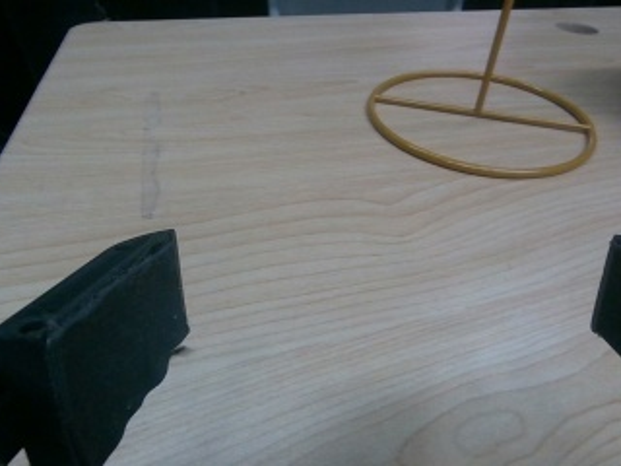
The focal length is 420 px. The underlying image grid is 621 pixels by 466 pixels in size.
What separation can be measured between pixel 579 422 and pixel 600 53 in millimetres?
435

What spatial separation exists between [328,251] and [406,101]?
0.548 ft

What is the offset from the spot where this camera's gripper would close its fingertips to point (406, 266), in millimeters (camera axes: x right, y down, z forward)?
(23, 8, 73)

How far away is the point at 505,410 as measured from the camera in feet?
0.44

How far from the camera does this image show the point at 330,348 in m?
0.15

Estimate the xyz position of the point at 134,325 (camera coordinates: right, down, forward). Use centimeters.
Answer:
(-2.9, 1.6, 7.4)

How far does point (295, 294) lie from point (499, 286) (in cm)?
8.7

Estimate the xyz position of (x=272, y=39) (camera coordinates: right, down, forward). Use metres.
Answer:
(-0.036, -0.191, 0.421)

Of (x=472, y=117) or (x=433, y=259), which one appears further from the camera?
(x=472, y=117)

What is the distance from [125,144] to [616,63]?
1.471 ft

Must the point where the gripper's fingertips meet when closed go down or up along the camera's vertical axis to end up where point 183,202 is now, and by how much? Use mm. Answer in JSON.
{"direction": "up", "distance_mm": 23}

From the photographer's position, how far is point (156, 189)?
0.23 meters

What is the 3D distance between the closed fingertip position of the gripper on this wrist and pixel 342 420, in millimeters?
58

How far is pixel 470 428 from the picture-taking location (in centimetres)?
13.0

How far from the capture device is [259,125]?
285mm

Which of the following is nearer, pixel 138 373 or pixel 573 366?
pixel 138 373

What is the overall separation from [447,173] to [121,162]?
18.9 centimetres

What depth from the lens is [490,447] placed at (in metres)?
0.12

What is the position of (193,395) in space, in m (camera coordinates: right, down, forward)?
(-0.038, 0.054, 0.143)

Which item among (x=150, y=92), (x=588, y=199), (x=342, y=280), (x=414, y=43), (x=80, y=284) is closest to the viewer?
(x=80, y=284)

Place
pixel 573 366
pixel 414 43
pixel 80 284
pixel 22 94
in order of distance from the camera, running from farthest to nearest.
1. pixel 22 94
2. pixel 414 43
3. pixel 573 366
4. pixel 80 284

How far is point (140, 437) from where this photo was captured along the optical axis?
13.3cm

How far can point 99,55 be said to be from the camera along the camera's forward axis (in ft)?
1.25

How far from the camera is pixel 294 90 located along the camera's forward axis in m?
0.33

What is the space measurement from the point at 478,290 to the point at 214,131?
192mm

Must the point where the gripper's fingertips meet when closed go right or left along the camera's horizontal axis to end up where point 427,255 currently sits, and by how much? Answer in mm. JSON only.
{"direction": "right", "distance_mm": 34}

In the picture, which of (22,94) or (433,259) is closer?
(433,259)
